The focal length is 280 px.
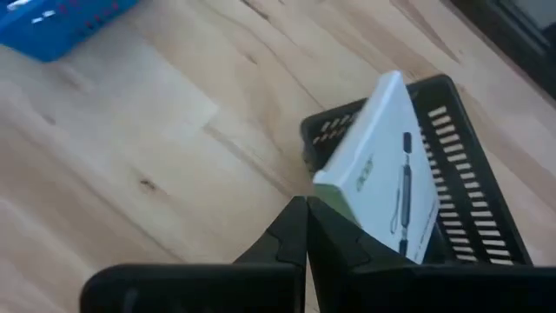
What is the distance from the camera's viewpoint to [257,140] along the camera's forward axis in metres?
0.213

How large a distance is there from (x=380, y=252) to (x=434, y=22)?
0.285 m

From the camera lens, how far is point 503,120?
267 millimetres

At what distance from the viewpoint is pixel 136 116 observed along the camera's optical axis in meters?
0.198

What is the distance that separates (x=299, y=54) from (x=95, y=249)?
0.204m

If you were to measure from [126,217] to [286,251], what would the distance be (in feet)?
0.531

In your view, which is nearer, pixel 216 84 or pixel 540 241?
pixel 216 84

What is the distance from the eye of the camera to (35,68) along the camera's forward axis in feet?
0.619

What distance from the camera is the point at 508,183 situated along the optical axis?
0.256 meters

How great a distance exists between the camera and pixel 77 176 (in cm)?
18.4

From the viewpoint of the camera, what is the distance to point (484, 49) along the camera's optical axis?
0.907 feet

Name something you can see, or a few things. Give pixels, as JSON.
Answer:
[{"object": "white card packet", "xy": [387, 165]}]

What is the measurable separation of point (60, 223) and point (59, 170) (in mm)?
34

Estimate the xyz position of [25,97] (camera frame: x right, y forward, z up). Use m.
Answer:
(-0.168, 0.185, 0.040)

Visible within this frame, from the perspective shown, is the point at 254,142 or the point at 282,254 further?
the point at 254,142

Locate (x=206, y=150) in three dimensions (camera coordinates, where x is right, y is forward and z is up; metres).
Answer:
(-0.053, 0.204, 0.006)

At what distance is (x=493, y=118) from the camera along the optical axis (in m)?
0.264
